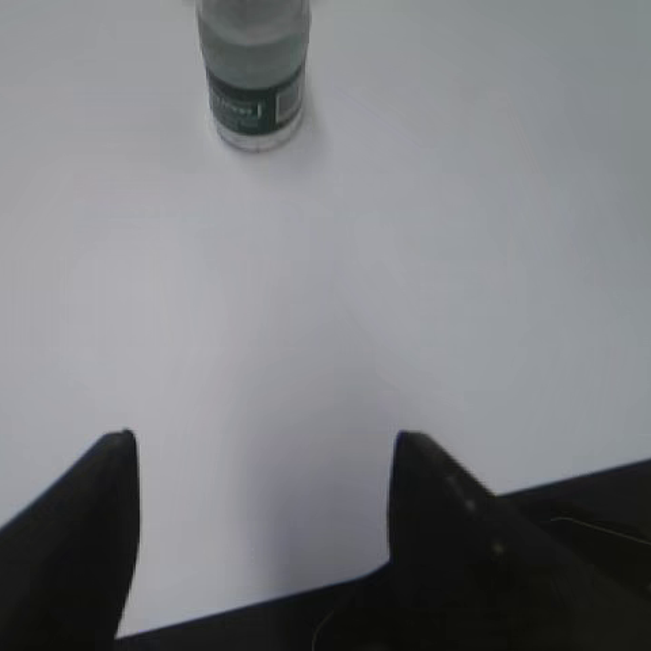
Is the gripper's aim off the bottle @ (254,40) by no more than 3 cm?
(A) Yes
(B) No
B
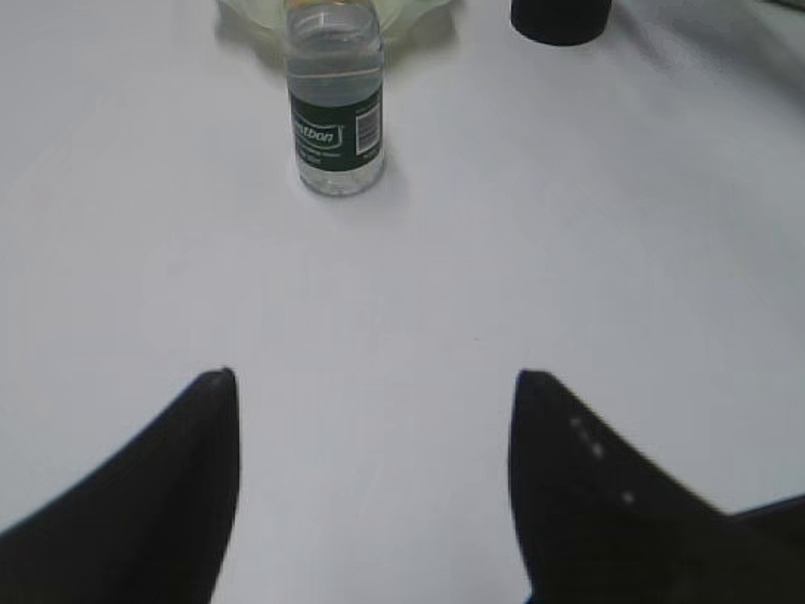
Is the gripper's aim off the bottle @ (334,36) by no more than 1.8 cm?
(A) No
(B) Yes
A
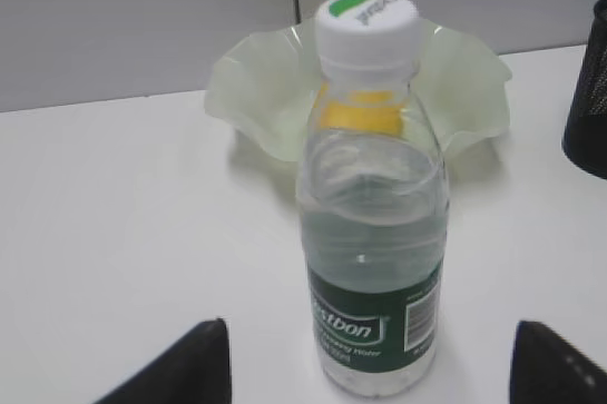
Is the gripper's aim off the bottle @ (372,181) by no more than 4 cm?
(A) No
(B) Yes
B
